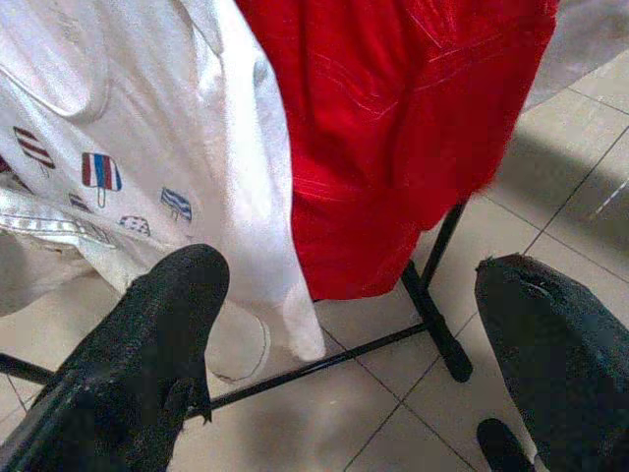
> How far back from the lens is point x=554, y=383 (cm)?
7.1 cm
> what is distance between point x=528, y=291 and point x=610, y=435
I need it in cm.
2.7 cm
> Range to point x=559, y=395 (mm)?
69 mm
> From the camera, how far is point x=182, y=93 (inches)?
8.0 in
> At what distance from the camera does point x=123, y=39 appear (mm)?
202 mm
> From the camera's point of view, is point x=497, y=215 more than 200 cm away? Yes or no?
no
